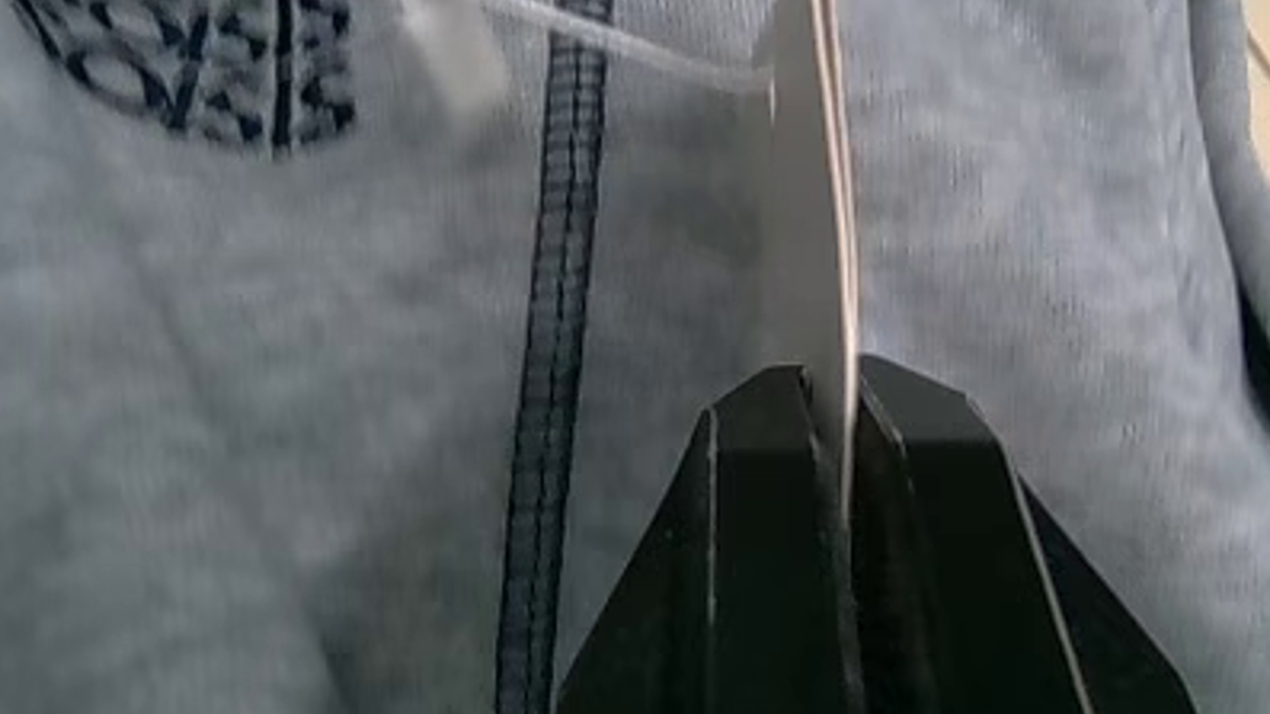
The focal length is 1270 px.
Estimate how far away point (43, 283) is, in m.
0.109
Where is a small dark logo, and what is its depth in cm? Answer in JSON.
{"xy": [247, 68], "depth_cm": 13.6}
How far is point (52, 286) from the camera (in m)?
0.109
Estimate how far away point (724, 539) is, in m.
0.070
